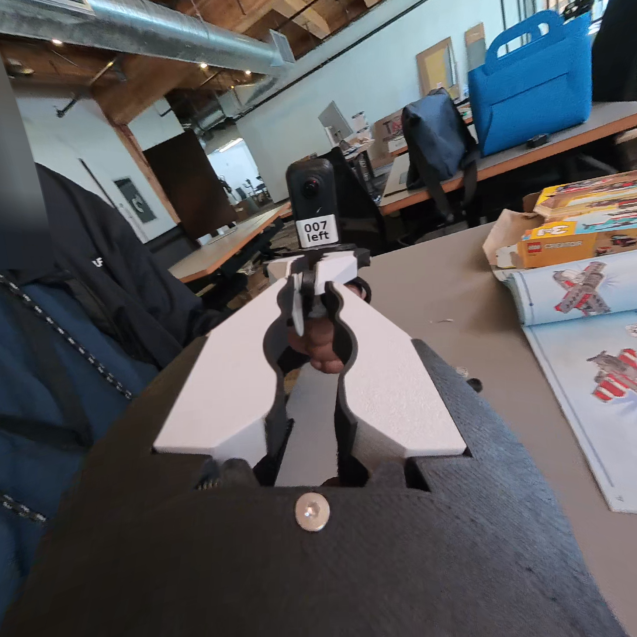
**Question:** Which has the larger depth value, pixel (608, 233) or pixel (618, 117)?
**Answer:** Pixel (618, 117).

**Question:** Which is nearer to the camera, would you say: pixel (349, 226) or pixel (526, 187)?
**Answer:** Pixel (526, 187).

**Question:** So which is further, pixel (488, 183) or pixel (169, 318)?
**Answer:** Pixel (488, 183).

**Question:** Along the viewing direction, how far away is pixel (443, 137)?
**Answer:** 97.3cm.

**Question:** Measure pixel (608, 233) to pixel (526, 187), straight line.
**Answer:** 85.7cm.

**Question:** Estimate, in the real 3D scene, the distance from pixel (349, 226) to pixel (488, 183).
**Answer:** 89.6cm.

